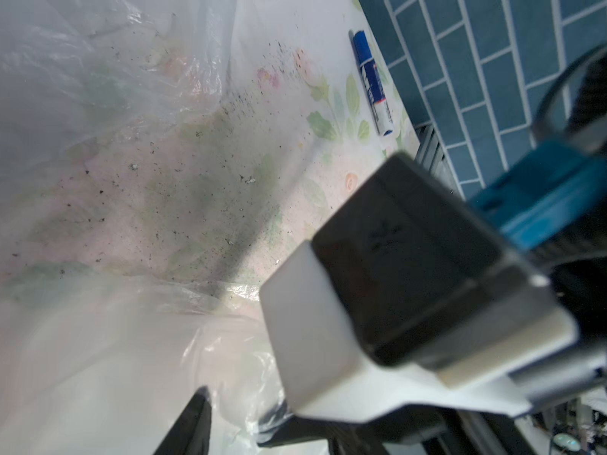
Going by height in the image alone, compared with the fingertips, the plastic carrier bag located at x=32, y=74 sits higher.
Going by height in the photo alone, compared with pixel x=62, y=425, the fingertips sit higher.
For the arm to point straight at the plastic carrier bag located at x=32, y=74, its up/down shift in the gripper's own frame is 103 millimetres up.
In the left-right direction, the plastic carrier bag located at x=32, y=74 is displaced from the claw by 136 millimetres to the left.
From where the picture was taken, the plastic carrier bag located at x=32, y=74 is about 147 millimetres away.
